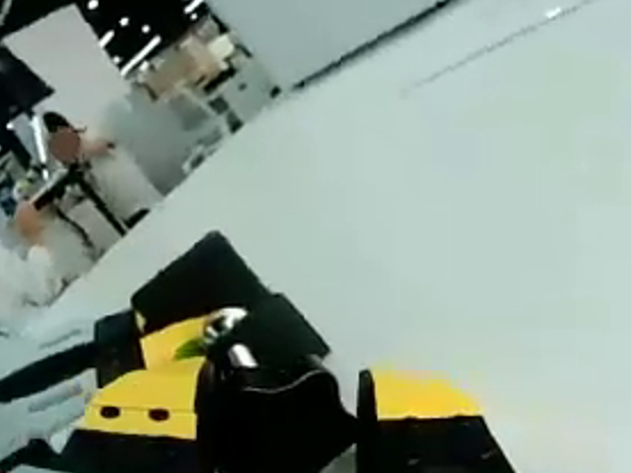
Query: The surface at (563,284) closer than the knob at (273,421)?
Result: no
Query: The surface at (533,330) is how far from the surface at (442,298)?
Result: roughly 4.2 cm
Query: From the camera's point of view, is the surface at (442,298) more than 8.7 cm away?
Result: yes
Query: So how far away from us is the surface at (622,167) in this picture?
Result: roughly 14.7 cm
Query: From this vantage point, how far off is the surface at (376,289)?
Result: roughly 19.5 cm
